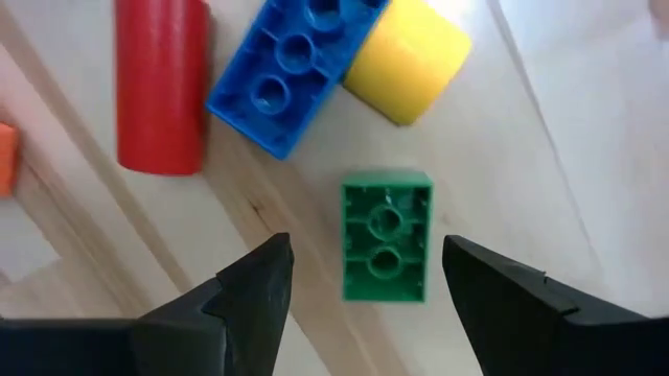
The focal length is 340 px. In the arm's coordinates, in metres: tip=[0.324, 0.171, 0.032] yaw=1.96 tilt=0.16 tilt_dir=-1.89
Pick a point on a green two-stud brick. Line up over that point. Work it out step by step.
Green two-stud brick: at (387, 251)
Where the gripper would land: (372, 231)
Offset right in the image ≈ 0.005 m
Offset up in the image ≈ -0.009 m
Image right, in the arm's axes = (cos(yaw), sin(yaw)) = (cos(1.96), sin(1.96)) = (-0.379, 0.925)
Image up, in the arm's axes = (-sin(yaw), cos(yaw)) = (-0.925, -0.379)
Move = offset right × image right + offset up × image up = 0.005 × (-0.379, 0.925) + (-0.009) × (-0.925, -0.379) = (0.006, 0.008) m
New position = tip + move = (0.324, 0.171) + (0.006, 0.008) = (0.330, 0.179) m
Distance to move = √(0.006² + 0.008²) = 0.010 m
Lined up to begin with (within 0.02 m)? 0.010 < 0.02, so yes
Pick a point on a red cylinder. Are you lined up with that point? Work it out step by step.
Red cylinder: at (158, 85)
Where the gripper would land: (372, 231)
Offset right in the image ≈ -0.070 m
Offset up in the image ≈ 0.051 m
Image right, in the arm's axes = (cos(yaw), sin(yaw)) = (cos(1.96), sin(1.96)) = (-0.379, 0.925)
Image up, in the arm's axes = (-sin(yaw), cos(yaw)) = (-0.925, -0.379)
Move = offset right × image right + offset up × image up = -0.070 × (-0.379, 0.925) + 0.051 × (-0.925, -0.379) = (-0.021, -0.084) m
New position = tip + move = (0.324, 0.171) + (-0.021, -0.084) = (0.303, 0.087) m
Distance to move = √((-0.021)² + (-0.084)²) = 0.087 m
Lined up (within 0.02 m)? 0.087 ≥ 0.02, so no
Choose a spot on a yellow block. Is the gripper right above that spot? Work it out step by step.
Yellow block: at (407, 52)
Where the gripper would land: (372, 231)
Offset right in the image ≈ 0.009 m
Offset up in the image ≈ 0.060 m
Image right, in the arm's axes = (cos(yaw), sin(yaw)) = (cos(1.96), sin(1.96)) = (-0.379, 0.925)
Image up, in the arm's axes = (-sin(yaw), cos(yaw)) = (-0.925, -0.379)
Move = offset right × image right + offset up × image up = 0.009 × (-0.379, 0.925) + 0.060 × (-0.925, -0.379) = (-0.059, -0.014) m
New position = tip + move = (0.324, 0.171) + (-0.059, -0.014) = (0.265, 0.157) m
Distance to move = √((-0.059)² + (-0.014)²) = 0.061 m
Lined up (within 0.02 m)? 0.061 ≥ 0.02, so no
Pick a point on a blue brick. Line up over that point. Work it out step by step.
Blue brick: at (298, 72)
Where the gripper would land: (372, 231)
Offset right in the image ≈ -0.024 m
Offset up in the image ≈ 0.054 m
Image right, in the arm's axes = (cos(yaw), sin(yaw)) = (cos(1.96), sin(1.96)) = (-0.379, 0.925)
Image up, in the arm's axes = (-sin(yaw), cos(yaw)) = (-0.925, -0.379)
Move = offset right × image right + offset up × image up = -0.024 × (-0.379, 0.925) + 0.054 × (-0.925, -0.379) = (-0.041, -0.043) m
New position = tip + move = (0.324, 0.171) + (-0.041, -0.043) = (0.283, 0.128) m
Distance to move = √((-0.041)² + (-0.043)²) = 0.059 m
Lined up to begin with (within 0.02 m)? 0.059 ≥ 0.02, so no
